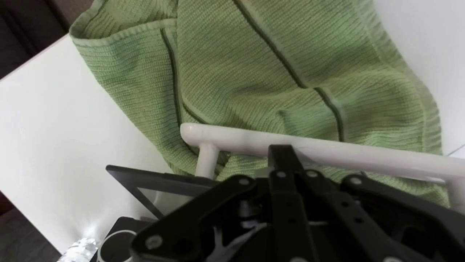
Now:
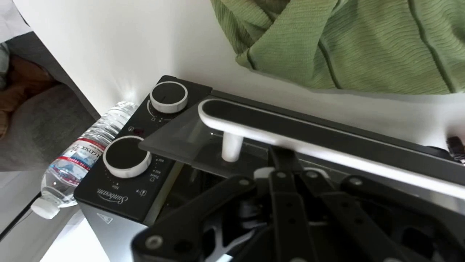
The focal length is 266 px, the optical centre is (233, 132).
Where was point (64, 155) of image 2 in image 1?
out of view
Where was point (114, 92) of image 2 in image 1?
[74, 230]
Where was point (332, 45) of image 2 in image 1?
hidden
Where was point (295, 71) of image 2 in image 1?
hidden
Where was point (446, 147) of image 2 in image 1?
out of view
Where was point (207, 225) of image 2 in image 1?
on the gripper
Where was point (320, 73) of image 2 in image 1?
hidden
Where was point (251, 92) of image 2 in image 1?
hidden
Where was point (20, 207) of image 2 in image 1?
out of view
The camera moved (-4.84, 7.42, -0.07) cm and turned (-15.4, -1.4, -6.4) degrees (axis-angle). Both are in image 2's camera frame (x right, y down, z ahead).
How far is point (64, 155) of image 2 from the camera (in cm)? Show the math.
Same point in image 1: out of view, so can't triangulate
Estimated depth: about 35.1 cm
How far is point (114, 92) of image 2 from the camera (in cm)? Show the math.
Same point in image 1: (74, 230)
Lens distortion: small
With the camera's turn undone = (74, 230) rotated by (15.4, 1.4, 6.4) degrees = (85, 137)
Disparity in y = 137 - 92 = 45 px
Pixels from centre = 137 - 132 = 5 px
Depth = (focal length * move down - pixels from centre * move ahead) / disparity = (266 * 7.42 - 5 * (-0.07)) / 45 = (1973.72 - (-0.35)) / 45 = 1974.07 / 45 = 43.9 cm
